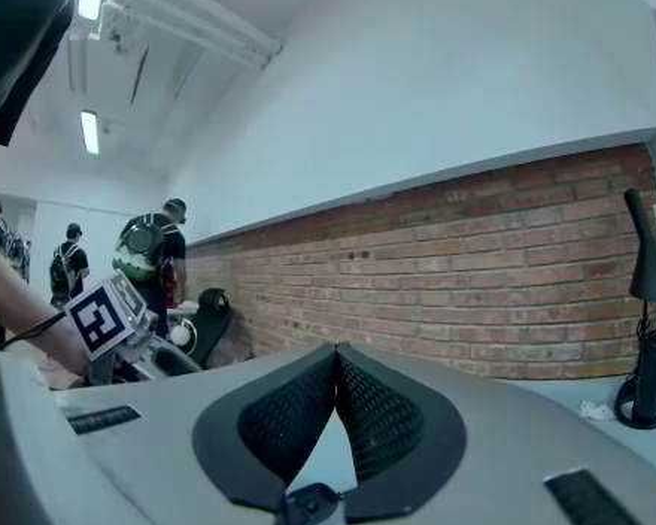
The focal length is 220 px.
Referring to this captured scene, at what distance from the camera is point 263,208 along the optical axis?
1.242 metres

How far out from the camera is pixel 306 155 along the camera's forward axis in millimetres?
997

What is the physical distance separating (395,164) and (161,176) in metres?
4.508

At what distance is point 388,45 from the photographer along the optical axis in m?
0.670

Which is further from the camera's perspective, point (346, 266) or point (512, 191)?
point (346, 266)

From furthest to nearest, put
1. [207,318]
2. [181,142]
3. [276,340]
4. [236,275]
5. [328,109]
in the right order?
1. [181,142]
2. [236,275]
3. [207,318]
4. [276,340]
5. [328,109]

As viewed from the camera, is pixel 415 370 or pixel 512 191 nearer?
pixel 415 370

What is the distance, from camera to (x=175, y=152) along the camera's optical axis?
9.888 ft

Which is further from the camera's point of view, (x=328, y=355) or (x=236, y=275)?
(x=236, y=275)

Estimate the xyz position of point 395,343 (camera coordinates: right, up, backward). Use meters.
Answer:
(0.253, -0.313, -0.828)

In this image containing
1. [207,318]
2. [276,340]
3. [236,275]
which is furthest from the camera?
[236,275]

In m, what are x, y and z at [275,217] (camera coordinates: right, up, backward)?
(-0.280, 0.235, -1.159)

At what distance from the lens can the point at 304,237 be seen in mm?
1181

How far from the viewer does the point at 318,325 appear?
1.109 meters

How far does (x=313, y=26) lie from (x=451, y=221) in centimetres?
150.9

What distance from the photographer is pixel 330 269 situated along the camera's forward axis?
1.056 m

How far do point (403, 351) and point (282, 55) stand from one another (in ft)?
6.362

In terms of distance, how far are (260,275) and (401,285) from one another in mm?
977

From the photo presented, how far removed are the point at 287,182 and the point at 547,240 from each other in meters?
1.103

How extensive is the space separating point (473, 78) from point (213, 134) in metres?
2.339

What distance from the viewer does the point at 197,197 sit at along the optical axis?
7.042 feet

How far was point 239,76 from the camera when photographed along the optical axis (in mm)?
1705

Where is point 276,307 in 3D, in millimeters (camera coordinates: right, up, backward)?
(-306, -274, -1344)
